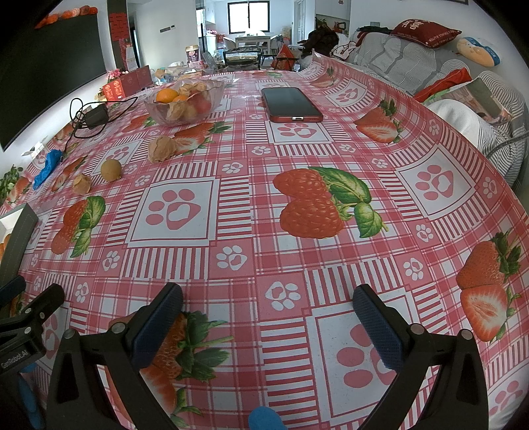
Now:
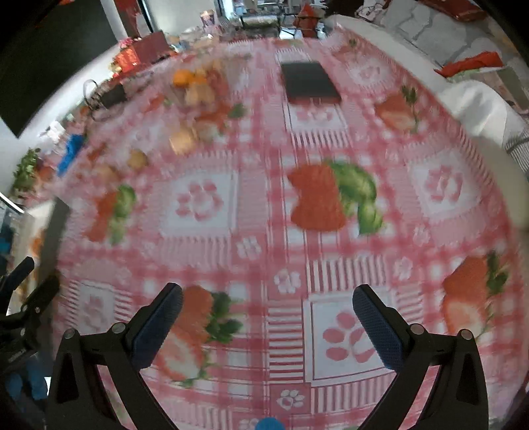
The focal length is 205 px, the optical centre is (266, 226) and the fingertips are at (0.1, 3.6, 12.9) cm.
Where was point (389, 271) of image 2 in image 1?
[400, 273]
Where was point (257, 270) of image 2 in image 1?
[243, 281]
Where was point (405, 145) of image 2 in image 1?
[391, 153]
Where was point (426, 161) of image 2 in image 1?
[414, 165]
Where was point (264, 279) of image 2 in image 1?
[252, 293]
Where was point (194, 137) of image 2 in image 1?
[172, 150]
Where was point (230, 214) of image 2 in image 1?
[209, 221]
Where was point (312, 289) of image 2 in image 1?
[315, 300]
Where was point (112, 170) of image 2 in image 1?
[86, 182]
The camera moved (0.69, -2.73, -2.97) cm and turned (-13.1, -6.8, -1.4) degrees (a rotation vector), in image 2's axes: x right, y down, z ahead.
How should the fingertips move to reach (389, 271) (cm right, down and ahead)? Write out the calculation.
In image 1: (400, 273)
Lens distortion: significant, but it mostly cancels in the depth
Corrected for the turn = (400, 273) rotated by (13.1, 6.8, 1.4) degrees = (432, 231)
Parallax in x = 432 − 389 = 43 px
Pixels from centre = 432 − 266 = 166 px
Depth = (focal length × move right − pixels from centre × move ahead) / parallax = (205 × 0.69 − 166 × (-2.97)) / 43 = (141.45 − (-493.02)) / 43 = 634.47 / 43 = 14.8 cm
Right of the camera ≈ 10.4 cm
Down from the camera ≈ 3.8 cm
From the fingertips = (right, down, depth) − fingertips = (10.4, 3.8, 14.8) − (0.1, 3.6, 12.9) = (10.3, 0.2, 1.9) cm
Between the fingers? no
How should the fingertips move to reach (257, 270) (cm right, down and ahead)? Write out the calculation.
In image 1: (243, 281)
Lens distortion: small
Corrected for the turn = (243, 281) rotated by (13.1, 6.8, 1.4) degrees = (267, 232)
Parallax in y = 232 − 270 = -38 px
Pixels from centre = 232 − 226 = 6 px
Depth = (focal length × move down − pixels from centre × move ahead) / parallax = (205 × (-2.73) − 6 × (-2.97)) / (-38) = (-559.65 − (-17.82)) / (-38) = -541.83 / (-38) = 14.3 cm
Right of the camera = (x − centre x) × depth / focal length = (257 − 266) × 14.3 / 205 = -0.6 cm
Down from the camera = (y − centre y) × depth / focal length = (270 − 226) × 14.3 / 205 = 3.1 cm
From the fingertips = (right, down, depth) − fingertips = (-0.6, 3.1, 14.3) − (0.1, 3.6, 12.9) = (-0.7, -0.5, 1.4) cm
Between the fingers? maybe
